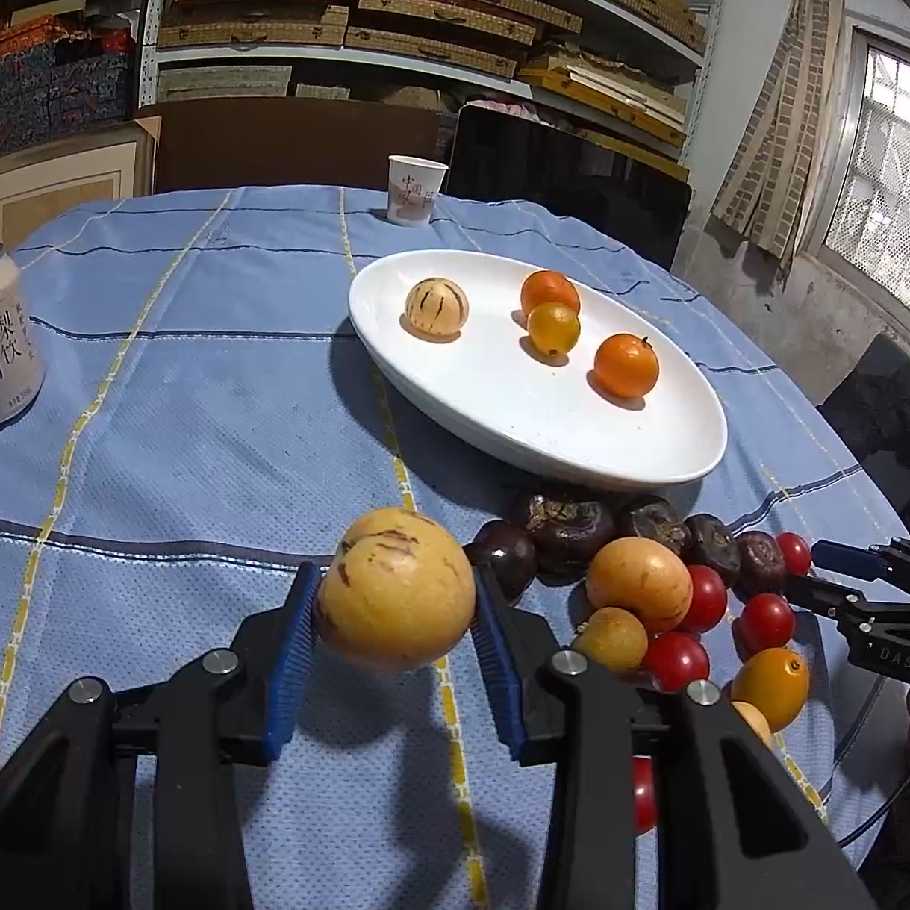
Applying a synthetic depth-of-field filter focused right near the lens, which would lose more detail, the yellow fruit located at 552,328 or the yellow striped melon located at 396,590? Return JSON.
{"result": "the yellow fruit"}
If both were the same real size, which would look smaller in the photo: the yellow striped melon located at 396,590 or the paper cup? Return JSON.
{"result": "the paper cup"}
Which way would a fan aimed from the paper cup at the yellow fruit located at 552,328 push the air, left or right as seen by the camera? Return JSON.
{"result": "right"}
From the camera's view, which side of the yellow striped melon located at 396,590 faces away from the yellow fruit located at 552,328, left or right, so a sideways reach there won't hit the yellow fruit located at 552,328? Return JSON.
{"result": "left"}
